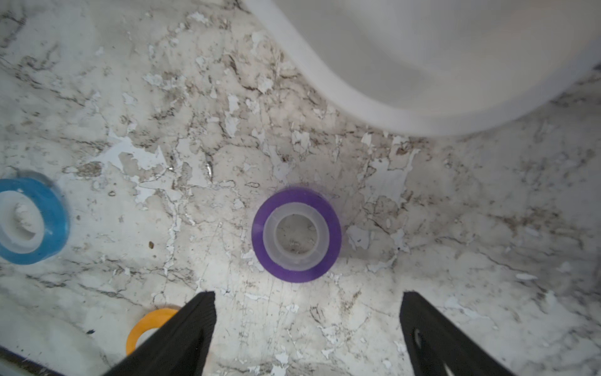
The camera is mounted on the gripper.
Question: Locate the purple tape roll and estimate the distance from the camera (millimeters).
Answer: (297,235), 133 mm

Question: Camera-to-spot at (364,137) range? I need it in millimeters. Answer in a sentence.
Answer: The distance from the camera to the spot at (364,137) is 122 mm.

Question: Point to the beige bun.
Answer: I can't spot any beige bun.

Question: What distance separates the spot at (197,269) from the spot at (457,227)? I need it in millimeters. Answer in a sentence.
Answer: The vector from the spot at (197,269) to the spot at (457,227) has a length of 166 mm.

